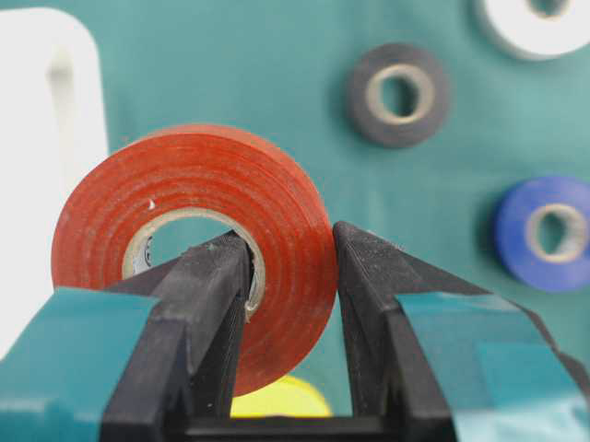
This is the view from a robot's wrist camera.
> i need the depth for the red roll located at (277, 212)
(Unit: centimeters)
14.7cm
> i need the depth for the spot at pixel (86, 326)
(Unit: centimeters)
8.2cm
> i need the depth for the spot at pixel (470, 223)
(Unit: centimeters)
39.5cm
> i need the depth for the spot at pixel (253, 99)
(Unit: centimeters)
38.9cm
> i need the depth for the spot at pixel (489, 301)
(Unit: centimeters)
9.7cm
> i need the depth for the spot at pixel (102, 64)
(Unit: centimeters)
38.5cm
